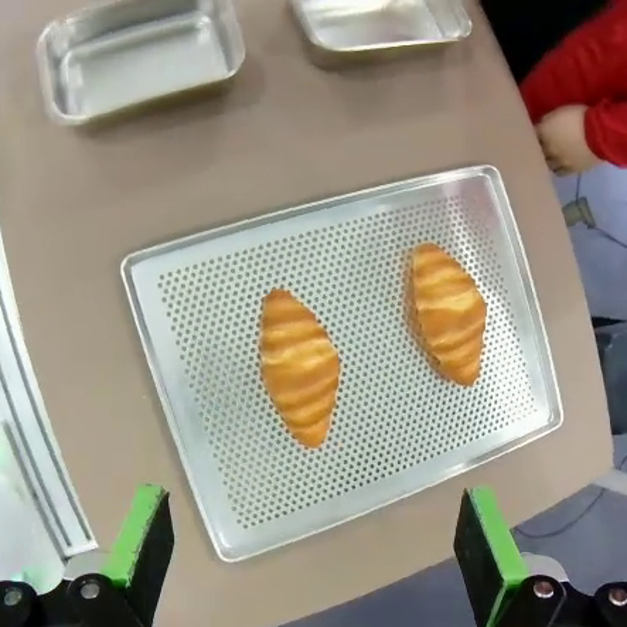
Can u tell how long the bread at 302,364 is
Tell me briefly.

Around 12.6 centimetres long.

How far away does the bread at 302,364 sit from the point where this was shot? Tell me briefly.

Approximately 44.1 centimetres.

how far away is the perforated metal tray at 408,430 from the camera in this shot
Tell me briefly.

Around 51.3 centimetres.

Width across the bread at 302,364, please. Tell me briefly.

It's about 6.8 centimetres across.

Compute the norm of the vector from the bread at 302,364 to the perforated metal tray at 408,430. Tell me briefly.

Just about 14.6 centimetres.

